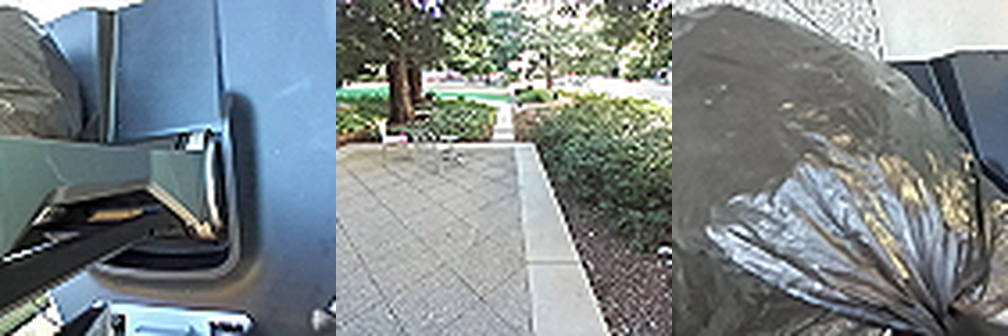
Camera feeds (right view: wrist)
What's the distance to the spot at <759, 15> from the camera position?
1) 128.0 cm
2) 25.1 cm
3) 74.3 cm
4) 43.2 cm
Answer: 2) 25.1 cm
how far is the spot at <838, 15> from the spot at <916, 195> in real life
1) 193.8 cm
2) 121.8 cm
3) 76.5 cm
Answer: 3) 76.5 cm
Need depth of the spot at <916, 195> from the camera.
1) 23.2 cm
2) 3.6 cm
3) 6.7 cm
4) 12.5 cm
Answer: 4) 12.5 cm
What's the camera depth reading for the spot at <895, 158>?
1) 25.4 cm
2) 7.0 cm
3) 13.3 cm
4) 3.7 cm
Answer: 3) 13.3 cm
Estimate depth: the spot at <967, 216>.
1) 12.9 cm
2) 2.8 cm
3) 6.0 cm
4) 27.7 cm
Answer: 1) 12.9 cm
